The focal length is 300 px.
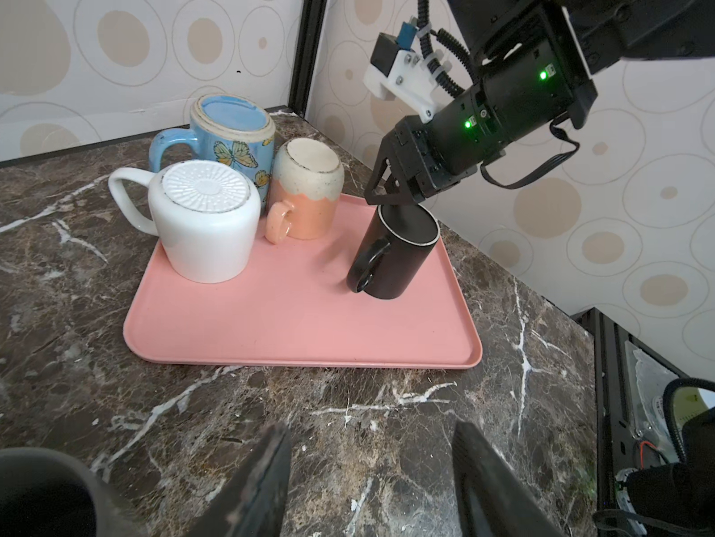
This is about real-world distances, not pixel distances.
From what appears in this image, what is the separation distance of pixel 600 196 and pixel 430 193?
1.257 ft

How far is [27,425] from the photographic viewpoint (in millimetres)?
220

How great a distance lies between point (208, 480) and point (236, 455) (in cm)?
2.3

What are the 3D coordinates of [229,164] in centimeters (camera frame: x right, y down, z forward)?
(-13.4, -10.3, 32.5)

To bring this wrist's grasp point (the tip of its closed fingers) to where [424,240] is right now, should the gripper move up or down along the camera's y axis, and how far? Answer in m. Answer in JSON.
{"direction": "up", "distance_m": 0.079}

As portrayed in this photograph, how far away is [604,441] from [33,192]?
71.0 cm

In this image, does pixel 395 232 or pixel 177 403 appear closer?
pixel 177 403

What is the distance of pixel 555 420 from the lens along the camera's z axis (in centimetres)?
35.9

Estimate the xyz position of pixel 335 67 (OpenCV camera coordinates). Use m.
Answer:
(-0.044, -0.382, 0.614)

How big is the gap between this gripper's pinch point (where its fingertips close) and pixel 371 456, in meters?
0.209

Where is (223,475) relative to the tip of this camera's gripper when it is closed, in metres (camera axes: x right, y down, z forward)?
(-0.106, 0.096, 0.140)

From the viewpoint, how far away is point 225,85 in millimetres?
539

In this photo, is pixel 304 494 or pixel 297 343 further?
pixel 297 343

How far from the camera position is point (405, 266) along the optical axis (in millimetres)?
339

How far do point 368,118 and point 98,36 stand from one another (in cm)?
41.9

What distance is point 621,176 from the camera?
0.436m

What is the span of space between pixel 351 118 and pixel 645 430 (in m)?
0.698

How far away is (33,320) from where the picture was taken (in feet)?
0.851

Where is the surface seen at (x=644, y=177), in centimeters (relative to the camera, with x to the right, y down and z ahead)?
(42.6, -12.6, 42.2)

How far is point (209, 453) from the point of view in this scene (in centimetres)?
24.0

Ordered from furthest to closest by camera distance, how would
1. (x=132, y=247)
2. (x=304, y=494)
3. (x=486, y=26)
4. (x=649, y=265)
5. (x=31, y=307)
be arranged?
(x=649, y=265)
(x=132, y=247)
(x=31, y=307)
(x=304, y=494)
(x=486, y=26)

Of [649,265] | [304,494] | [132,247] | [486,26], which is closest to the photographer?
[486,26]

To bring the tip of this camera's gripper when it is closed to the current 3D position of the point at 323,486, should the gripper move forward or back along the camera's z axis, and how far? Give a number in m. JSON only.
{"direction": "forward", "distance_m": 0.154}

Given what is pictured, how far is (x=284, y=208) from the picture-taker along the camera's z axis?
1.151 feet

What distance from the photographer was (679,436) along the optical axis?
0.284 m

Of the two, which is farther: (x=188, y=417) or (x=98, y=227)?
(x=98, y=227)

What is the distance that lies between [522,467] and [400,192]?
0.299 metres
